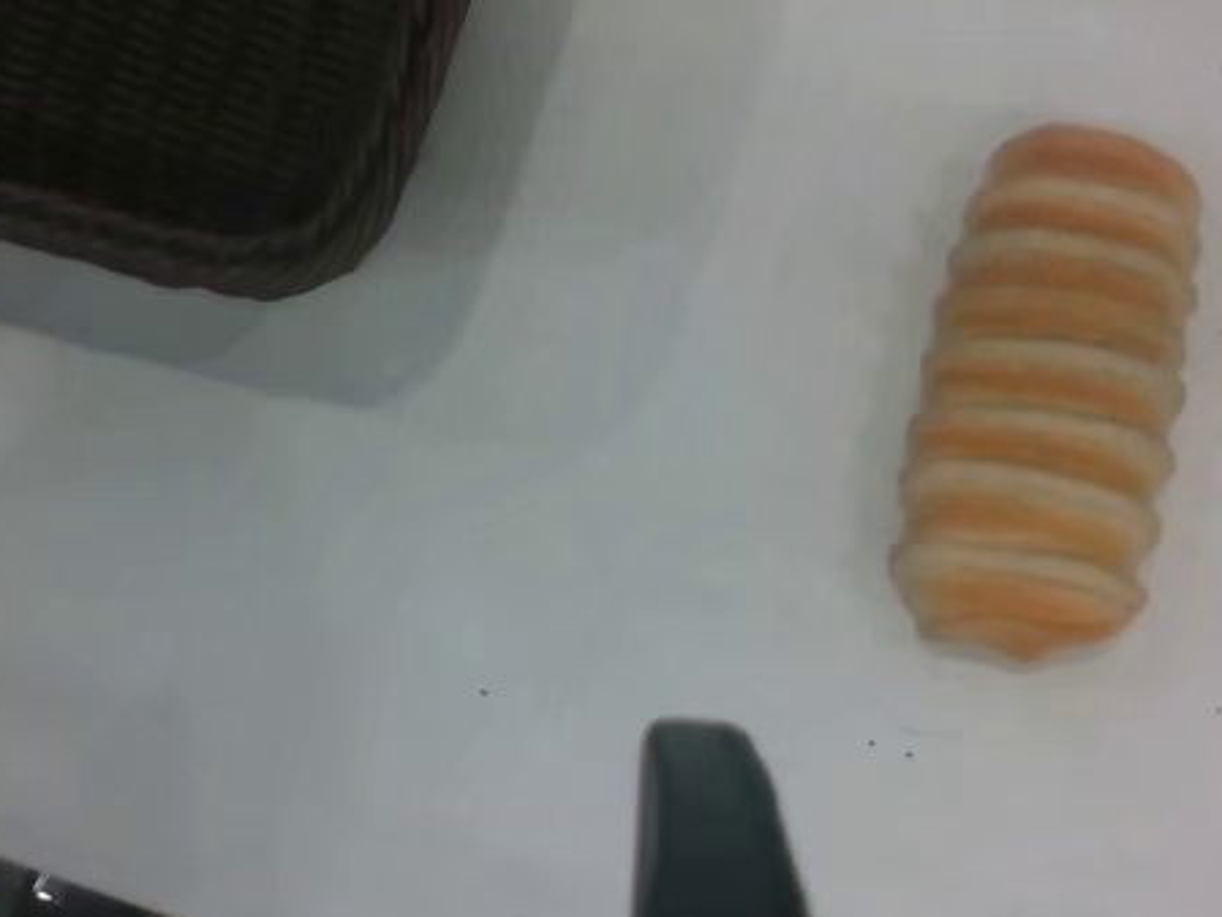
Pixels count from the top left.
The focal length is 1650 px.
Find the distance between the bread and the camera. [m] Roughly is fine.

0.43 metres from the camera.

What is the real-world size of the bread at its longest in m? Roughly is fine.

0.15 metres, roughly.

